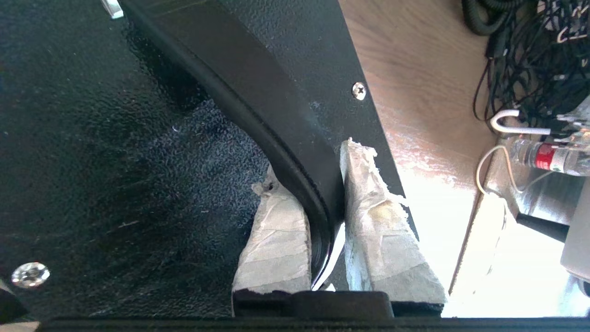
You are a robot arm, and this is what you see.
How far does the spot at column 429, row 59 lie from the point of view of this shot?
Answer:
57.4 cm
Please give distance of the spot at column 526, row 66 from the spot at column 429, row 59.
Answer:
30.8 cm
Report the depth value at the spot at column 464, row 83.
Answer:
65.4 cm
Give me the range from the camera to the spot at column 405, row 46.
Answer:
53.2 cm
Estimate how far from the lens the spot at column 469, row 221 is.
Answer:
76.8 cm
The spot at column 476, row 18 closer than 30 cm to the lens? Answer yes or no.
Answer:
no
